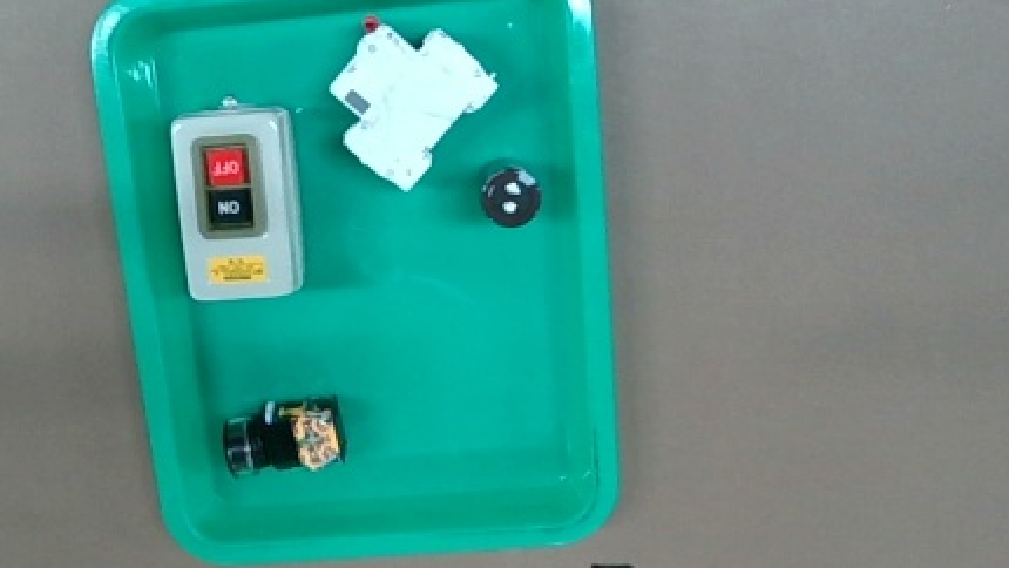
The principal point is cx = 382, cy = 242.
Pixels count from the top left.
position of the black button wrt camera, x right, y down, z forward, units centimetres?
-7.8, -1.7, 46.8
